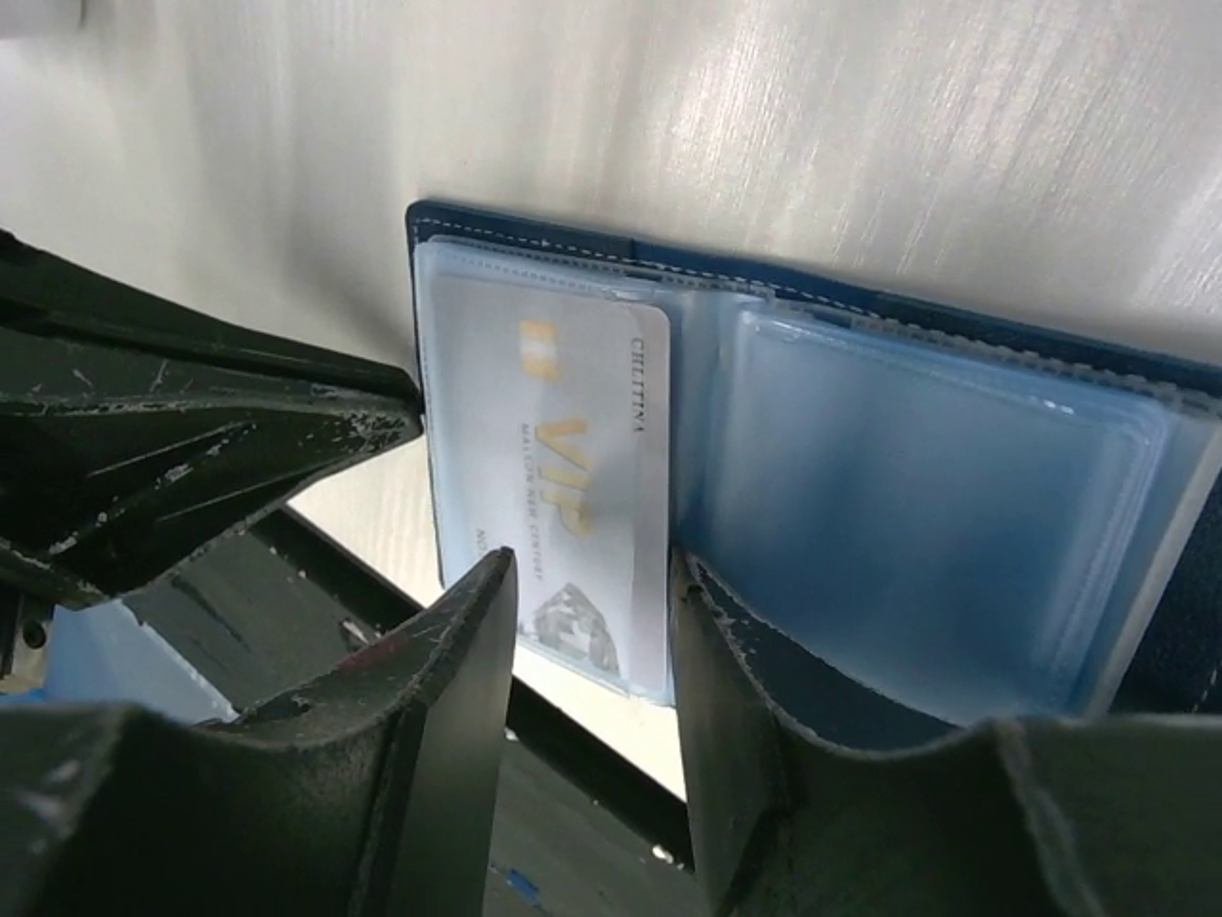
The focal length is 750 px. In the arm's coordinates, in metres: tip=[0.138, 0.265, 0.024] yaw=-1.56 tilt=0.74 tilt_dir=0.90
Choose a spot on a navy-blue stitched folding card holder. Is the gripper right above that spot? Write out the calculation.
Navy-blue stitched folding card holder: pixel (961, 501)
Going straight down, the gripper lands at: (603, 557)
Gap right in the image ≈ 0.062 m
Gap up in the image ≈ 0.031 m
Image right, in the arm's axes = (cos(yaw), sin(yaw)) = (cos(-1.56), sin(-1.56)) = (0.011, -1.000)
Image up, in the arm's axes = (-sin(yaw), cos(yaw)) = (1.000, 0.011)
Move = gap right × image right + gap up × image up = 0.062 × (0.011, -1.000) + 0.031 × (1.000, 0.011) = (0.032, -0.062) m
New position = tip + move = (0.138, 0.265) + (0.032, -0.062) = (0.170, 0.203) m
Length of the move = √(0.032² + (-0.062)²) = 0.070 m
Lined up (within 0.02 m)? 0.070 ≥ 0.02, so no
